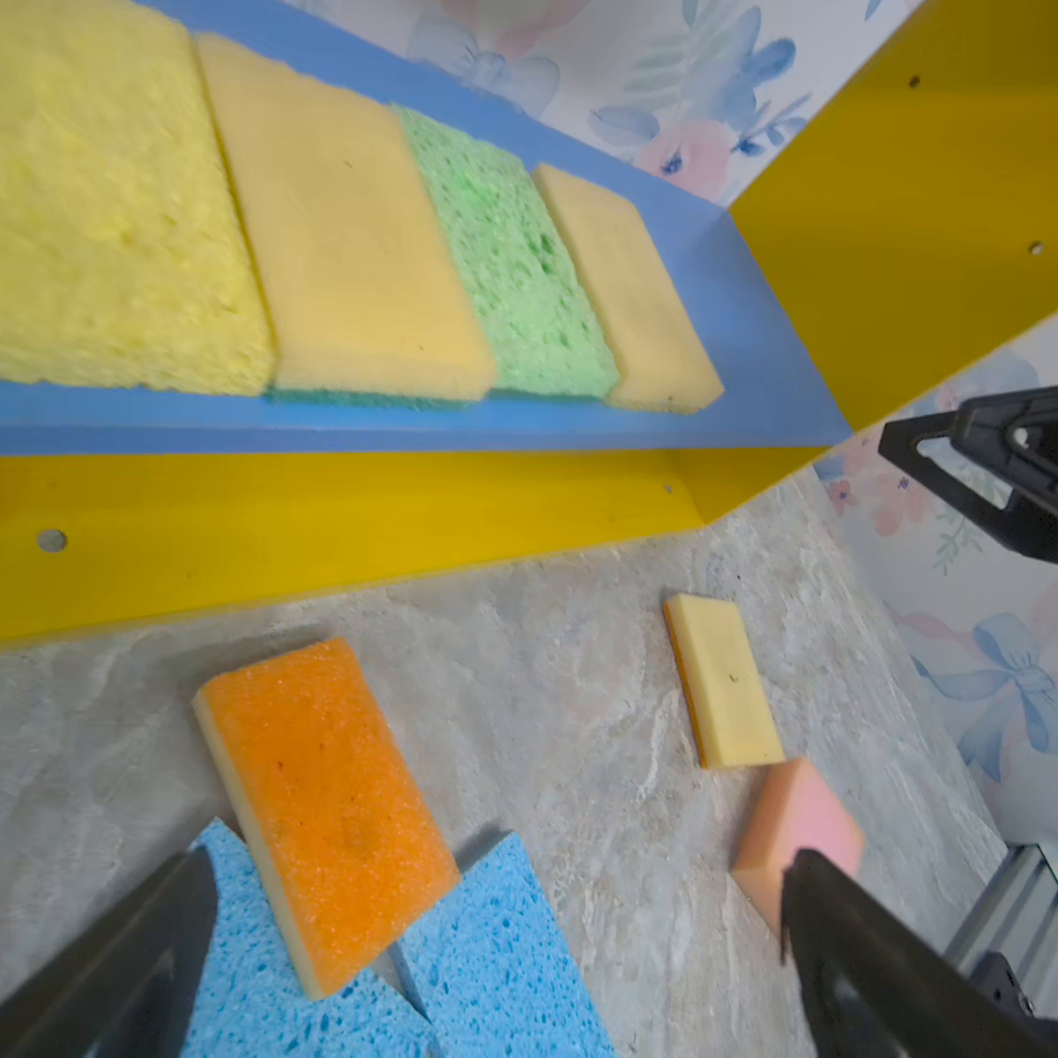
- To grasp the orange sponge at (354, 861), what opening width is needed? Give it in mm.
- I'd say 69mm.
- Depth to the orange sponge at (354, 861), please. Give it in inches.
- I'd say 9.2in.
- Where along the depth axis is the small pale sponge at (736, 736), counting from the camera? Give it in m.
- The camera is 0.412m from the small pale sponge at (736, 736).
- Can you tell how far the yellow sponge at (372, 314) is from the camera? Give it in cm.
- Somewhere near 17.0cm.
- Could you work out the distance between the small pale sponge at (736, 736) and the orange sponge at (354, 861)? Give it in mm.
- Estimated: 286mm.
